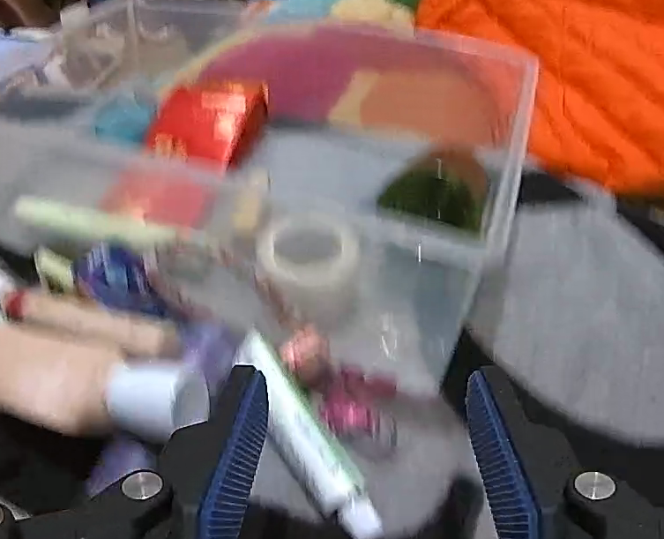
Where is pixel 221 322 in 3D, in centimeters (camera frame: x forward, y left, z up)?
(19.4, 4.0, -1.9)

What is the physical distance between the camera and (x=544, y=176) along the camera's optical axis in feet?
0.893

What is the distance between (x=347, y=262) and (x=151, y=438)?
0.076 meters

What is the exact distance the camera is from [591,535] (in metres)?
0.066

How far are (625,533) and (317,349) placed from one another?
129mm

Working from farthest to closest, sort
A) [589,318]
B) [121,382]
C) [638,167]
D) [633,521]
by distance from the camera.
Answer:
1. [638,167]
2. [589,318]
3. [121,382]
4. [633,521]

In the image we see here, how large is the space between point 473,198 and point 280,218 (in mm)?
81

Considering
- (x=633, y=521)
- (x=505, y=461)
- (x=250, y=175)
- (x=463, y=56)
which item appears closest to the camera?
(x=633, y=521)

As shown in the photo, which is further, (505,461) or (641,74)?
(641,74)

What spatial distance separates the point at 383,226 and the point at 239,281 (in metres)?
0.061

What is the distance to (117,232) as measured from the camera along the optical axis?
19.7 cm

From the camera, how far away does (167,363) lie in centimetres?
16.5

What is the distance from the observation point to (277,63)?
293 mm

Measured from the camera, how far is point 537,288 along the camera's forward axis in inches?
8.88

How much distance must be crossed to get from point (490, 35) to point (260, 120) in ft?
1.054

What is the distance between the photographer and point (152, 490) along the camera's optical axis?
7.6 centimetres

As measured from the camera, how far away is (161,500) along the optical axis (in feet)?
0.243

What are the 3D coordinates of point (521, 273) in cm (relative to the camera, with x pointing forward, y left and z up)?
(23.3, -8.4, -0.2)

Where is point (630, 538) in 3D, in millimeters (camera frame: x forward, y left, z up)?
(61, -41, -38)

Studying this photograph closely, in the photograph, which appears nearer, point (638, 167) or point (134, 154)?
point (134, 154)

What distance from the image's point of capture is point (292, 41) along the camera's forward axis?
0.923ft

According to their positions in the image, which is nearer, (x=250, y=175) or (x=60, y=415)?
(x=60, y=415)

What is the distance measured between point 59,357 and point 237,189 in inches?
3.19
